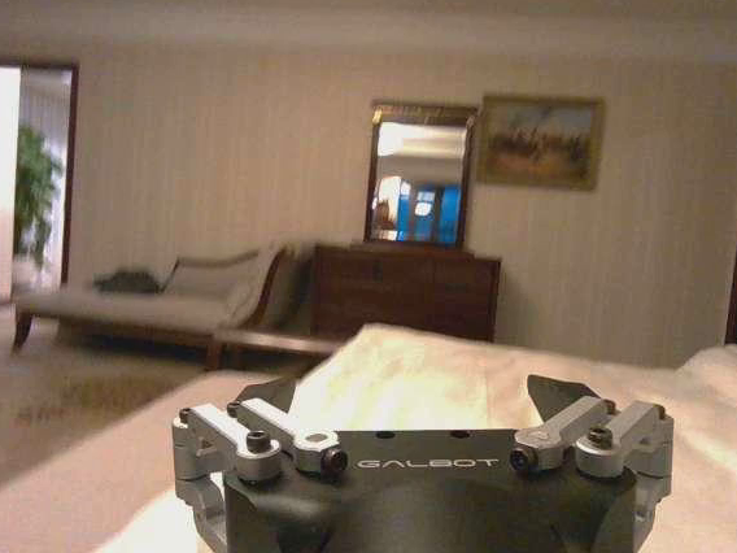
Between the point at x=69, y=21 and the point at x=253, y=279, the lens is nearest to the point at x=253, y=279.
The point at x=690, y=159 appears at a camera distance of 10.5 feet.
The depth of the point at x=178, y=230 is 12.3 feet.
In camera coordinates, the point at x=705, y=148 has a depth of 10.5 feet.
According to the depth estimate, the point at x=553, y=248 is 11.1 feet from the camera.
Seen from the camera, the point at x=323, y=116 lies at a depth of 11.6 feet.
